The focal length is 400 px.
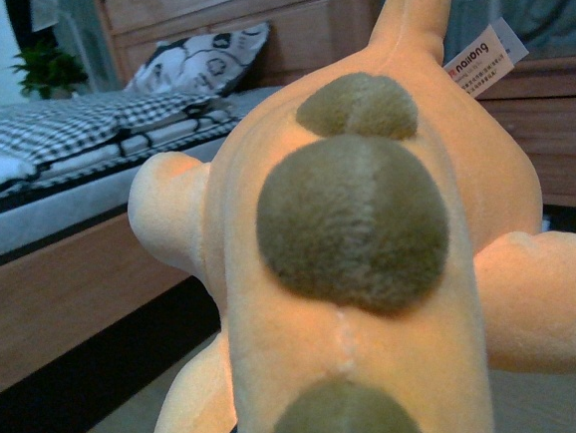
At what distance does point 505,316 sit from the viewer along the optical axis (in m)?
0.101

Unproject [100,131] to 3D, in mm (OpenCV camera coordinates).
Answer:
(-351, -159, 747)

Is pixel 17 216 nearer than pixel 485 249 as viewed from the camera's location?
No

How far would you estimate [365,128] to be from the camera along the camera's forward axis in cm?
6.2

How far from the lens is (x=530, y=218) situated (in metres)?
0.121

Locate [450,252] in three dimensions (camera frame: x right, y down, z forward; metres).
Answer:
(0.026, 0.006, 0.063)

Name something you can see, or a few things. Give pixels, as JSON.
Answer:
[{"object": "white paper tag", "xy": [483, 59]}]

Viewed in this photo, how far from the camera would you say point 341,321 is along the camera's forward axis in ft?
0.180

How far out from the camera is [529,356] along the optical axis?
0.338 feet

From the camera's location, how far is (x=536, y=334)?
0.331ft

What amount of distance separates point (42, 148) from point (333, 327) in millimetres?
780

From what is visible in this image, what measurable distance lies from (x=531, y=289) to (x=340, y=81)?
77 millimetres

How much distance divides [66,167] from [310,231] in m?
0.752

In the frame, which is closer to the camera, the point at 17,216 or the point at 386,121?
the point at 386,121

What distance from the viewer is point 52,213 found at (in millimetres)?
648

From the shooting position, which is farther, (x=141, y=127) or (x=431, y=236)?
(x=141, y=127)

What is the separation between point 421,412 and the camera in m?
0.052
